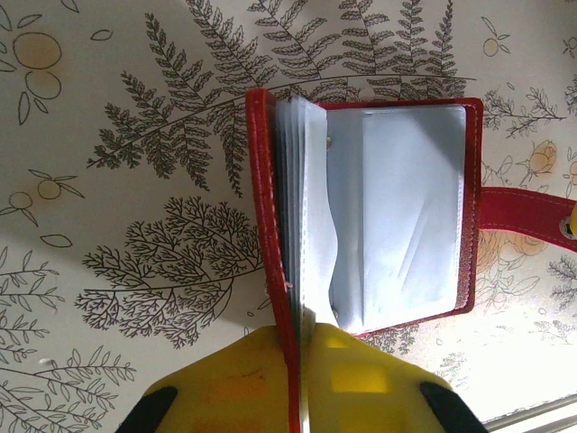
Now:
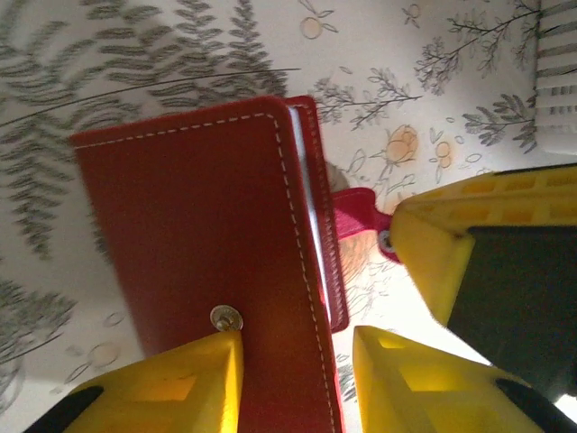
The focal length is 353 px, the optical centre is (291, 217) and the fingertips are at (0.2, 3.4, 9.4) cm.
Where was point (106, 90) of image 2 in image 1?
[340, 74]
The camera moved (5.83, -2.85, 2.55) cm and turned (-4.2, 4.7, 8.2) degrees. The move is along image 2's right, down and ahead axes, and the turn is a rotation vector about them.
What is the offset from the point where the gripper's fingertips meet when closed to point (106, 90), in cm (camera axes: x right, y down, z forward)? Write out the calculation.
Same point in image 1: (340, 74)
Lens distortion: small
With the camera's turn undone = (340, 74) rotated by (4.2, -4.7, -8.2) degrees = (289, 40)
Disparity in x = 289 - 106 = 183 px
Pixels from centre = 289 - 291 = -2 px
Depth = (focal length * move right - pixels from centre * move ahead) / disparity = (353 * 5.83 - (-2) * 2.55) / 183 = (2057.99 - (-5.1)) / 183 = 2063.09 / 183 = 11.3 cm
Right of the camera = (x - centre x) * depth / focal length = (106 - 291) * 11.3 / 353 = -5.9 cm
Down from the camera = (y - centre y) * depth / focal length = (90 - 217) * 11.3 / 353 = -4.1 cm
Offset = (right, down, depth) - fingertips = (-5.9, -4.1, 11.3) - (0.2, 3.4, 9.4) = (-6.1, -7.5, 1.9) cm
Would the fingertips close on that exact spot? no
